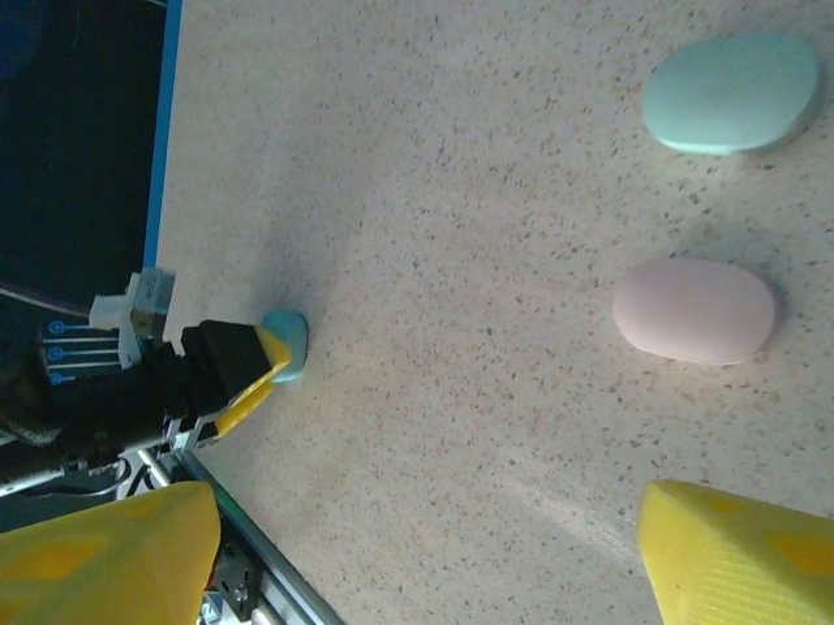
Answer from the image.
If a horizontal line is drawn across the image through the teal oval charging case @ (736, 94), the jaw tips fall below it.
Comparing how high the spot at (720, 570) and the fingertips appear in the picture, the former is lower.
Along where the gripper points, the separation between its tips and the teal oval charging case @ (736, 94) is 5in.
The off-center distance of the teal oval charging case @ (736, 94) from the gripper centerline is 5in to the right.
